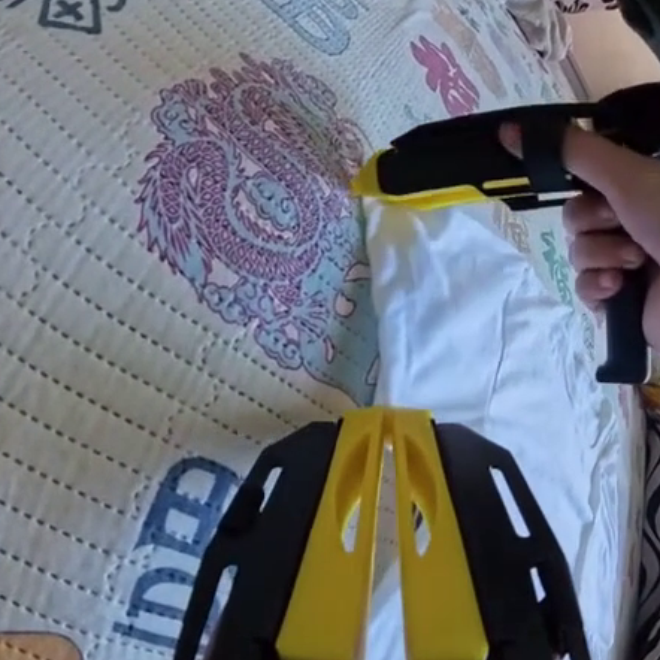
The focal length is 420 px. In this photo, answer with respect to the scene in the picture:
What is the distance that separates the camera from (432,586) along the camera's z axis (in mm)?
64

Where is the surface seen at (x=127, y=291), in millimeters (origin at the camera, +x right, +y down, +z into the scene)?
(-82, -17, 163)

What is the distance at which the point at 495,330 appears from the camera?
0.343 meters

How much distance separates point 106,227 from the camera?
16.3cm

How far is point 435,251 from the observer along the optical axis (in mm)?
310

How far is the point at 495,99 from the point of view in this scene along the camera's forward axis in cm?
55.4

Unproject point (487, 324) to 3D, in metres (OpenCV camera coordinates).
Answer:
(0.131, -0.007, 0.337)

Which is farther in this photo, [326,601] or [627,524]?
[627,524]

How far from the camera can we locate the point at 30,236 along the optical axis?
0.141 metres

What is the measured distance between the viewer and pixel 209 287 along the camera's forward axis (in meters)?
0.188

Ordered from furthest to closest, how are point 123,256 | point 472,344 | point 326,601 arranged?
1. point 472,344
2. point 123,256
3. point 326,601

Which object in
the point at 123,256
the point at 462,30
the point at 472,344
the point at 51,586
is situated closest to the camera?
the point at 51,586

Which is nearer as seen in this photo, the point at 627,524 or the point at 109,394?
the point at 109,394

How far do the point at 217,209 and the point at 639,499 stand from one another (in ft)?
3.905

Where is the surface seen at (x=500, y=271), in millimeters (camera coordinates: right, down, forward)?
(159, -59, 377)

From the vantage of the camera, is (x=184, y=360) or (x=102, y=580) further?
(x=184, y=360)

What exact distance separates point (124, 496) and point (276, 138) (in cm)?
20.1

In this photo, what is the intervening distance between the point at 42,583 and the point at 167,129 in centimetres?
19.8

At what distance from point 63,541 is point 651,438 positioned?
1.410m

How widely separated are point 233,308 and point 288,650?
0.155 metres

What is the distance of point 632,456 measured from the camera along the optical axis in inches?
30.44

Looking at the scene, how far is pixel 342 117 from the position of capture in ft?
0.933

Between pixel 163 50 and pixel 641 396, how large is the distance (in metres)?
1.360
